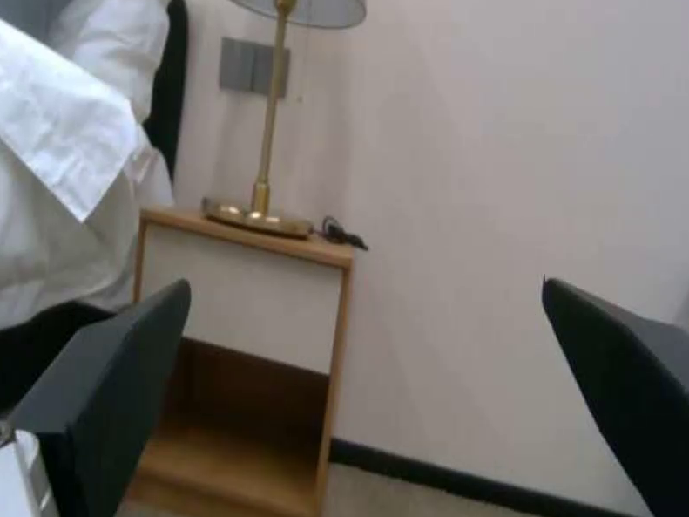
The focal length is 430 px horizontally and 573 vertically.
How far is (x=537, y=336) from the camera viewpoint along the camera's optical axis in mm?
1066

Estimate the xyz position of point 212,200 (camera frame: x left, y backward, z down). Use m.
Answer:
(0.261, -0.844, -0.085)

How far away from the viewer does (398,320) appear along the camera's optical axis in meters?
1.09

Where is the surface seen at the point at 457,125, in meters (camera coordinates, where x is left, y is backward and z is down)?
(-0.274, -1.054, -0.241)

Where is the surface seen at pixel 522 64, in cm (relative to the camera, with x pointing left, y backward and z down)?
(-41.9, -103.7, -34.3)

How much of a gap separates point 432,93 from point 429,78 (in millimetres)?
27

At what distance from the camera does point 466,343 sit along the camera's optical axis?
107.9 centimetres

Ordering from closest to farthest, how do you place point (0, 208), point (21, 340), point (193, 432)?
point (0, 208), point (21, 340), point (193, 432)

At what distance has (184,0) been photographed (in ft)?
3.43

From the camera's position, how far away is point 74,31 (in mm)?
838

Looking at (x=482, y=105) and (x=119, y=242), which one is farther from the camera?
(x=482, y=105)

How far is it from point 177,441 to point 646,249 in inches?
44.70

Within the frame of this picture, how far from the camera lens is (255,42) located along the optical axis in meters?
1.06

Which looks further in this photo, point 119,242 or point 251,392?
point 251,392

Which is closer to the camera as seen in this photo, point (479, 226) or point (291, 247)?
point (291, 247)

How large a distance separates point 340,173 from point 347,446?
530mm

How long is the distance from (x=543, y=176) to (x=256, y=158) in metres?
0.70

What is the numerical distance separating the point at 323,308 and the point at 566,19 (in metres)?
0.78

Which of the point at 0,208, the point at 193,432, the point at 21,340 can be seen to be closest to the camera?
the point at 0,208

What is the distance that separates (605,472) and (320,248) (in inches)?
34.37

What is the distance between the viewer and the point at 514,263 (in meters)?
1.06

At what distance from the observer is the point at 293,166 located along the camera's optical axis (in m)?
1.08

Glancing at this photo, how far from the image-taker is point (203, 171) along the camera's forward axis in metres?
1.09
